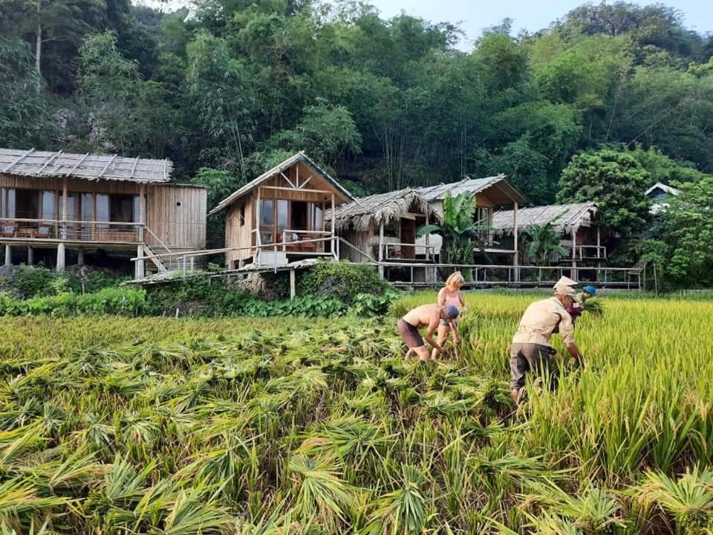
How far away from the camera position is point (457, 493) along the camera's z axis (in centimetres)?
333

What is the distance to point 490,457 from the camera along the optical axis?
3.50 m

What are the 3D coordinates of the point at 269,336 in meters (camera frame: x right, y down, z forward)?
(-1.32, 1.04, 7.79)

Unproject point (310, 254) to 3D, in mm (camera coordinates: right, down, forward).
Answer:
(-1454, -407, 16156)

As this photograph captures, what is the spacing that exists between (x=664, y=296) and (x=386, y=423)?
14.3 metres

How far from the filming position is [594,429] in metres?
3.35

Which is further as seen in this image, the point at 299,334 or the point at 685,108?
the point at 685,108

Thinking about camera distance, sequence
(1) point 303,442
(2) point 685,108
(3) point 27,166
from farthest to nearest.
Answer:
1. (2) point 685,108
2. (3) point 27,166
3. (1) point 303,442

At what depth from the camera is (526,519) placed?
312 cm

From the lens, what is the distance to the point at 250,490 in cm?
347

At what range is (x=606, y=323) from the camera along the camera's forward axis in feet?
24.1

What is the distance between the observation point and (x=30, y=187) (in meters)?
16.9

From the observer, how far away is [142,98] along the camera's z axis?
23969 mm

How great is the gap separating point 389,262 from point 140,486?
1241 centimetres

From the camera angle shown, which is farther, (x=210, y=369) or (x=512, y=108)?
(x=512, y=108)

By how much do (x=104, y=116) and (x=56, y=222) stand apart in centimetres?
899

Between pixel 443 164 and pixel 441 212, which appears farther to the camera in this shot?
pixel 443 164

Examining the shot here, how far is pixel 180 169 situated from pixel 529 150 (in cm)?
1763

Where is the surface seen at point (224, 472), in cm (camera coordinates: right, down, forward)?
(-89, 139, 350)

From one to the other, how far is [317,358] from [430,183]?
75.8 feet

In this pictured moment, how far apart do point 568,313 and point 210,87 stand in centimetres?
2134

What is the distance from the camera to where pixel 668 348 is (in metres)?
5.16

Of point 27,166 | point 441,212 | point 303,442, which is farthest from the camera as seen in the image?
point 441,212
